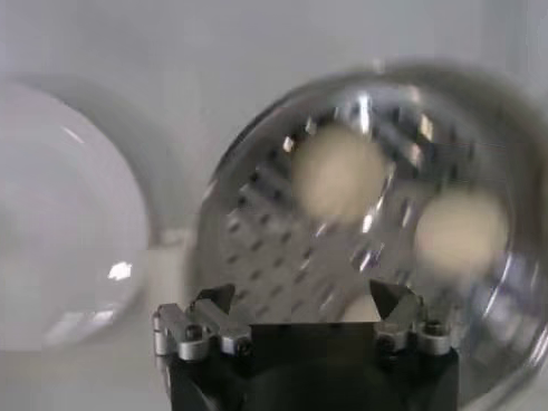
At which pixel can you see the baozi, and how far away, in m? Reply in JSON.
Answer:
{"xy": [342, 171], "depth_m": 0.271}

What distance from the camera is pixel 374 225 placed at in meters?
0.310

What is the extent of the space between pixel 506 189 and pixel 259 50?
0.288 meters

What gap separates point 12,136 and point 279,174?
0.318m

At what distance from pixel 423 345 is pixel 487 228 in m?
0.183

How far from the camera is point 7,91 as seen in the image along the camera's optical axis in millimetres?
394

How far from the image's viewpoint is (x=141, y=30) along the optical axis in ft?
1.323

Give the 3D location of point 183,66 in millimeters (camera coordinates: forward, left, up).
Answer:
(414, 99, 153)

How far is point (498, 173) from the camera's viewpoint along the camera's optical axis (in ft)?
0.895

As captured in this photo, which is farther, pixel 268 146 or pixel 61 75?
pixel 61 75

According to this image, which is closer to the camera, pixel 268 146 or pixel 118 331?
pixel 268 146

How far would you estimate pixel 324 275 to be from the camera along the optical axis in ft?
1.062

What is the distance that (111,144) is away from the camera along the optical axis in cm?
40.4

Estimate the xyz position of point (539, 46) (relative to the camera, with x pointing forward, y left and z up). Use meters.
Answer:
(0.422, -0.318, 0.190)

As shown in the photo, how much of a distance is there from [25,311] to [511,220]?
21.48 inches

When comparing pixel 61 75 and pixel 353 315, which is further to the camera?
pixel 61 75

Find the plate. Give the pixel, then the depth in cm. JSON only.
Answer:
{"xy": [36, 225], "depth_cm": 44.6}

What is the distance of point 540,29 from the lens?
418 mm

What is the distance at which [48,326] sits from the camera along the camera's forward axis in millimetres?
469

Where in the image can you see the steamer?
(270,241)
